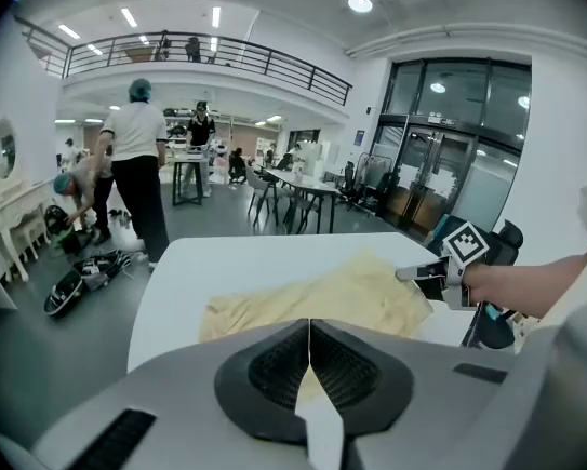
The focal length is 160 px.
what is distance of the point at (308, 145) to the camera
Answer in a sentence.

From the viewpoint of this photo, the point at (308, 145) is 5.52 meters away.

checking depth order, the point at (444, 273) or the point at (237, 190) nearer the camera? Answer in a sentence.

The point at (444, 273) and the point at (237, 190) differ in depth, and the closer of them is the point at (444, 273).

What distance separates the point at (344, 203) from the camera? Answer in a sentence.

By my estimate, the point at (344, 203) is 4.62 meters from the camera.

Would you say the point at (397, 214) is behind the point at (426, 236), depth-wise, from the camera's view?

Yes

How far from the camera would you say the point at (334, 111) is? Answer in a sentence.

The depth at the point at (334, 111) is 4.16 meters.

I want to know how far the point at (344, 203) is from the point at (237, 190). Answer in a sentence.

The vector from the point at (344, 203) to the point at (237, 190) has a length of 2.95 meters.

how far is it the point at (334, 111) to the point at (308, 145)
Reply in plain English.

Straight-line distance, the point at (334, 111) to the point at (308, 145): 1.58 meters.

